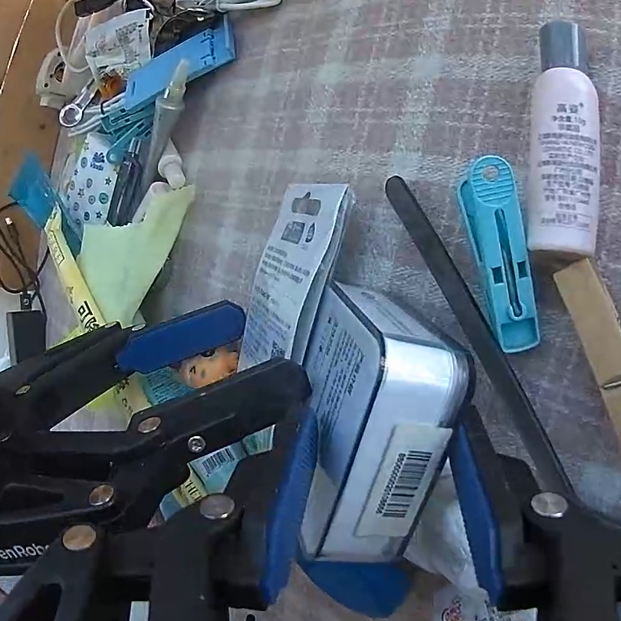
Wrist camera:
<question>Is the light-blue plastic clip under 3 cm across? Return a boolean.</question>
<answer>True</answer>
<question>Say whether the wooden clothespin appears up or down from the light-blue plastic clip in the image.</question>
<answer>Down</answer>
<question>Given the location of the barcode label at pixel (401, 482), what camera-frame translation (left/right, up/down, forward/back) would bring the light-blue plastic clip at pixel (500, 251) to it?</question>
<answer>2.7 cm to the left, 5.8 cm down, 1.3 cm back</answer>
<question>Which side of the image should the wooden clothespin move toward to become horizontally centred?</question>
<answer>Left</answer>
<question>The location of the wooden clothespin at pixel (611, 366): how do I move the grey cap at pixel (562, 47) there, using the camera's left/right, up/down and forward/back?</question>
<answer>0.7 cm to the right, 9.1 cm down, 0.4 cm back</answer>
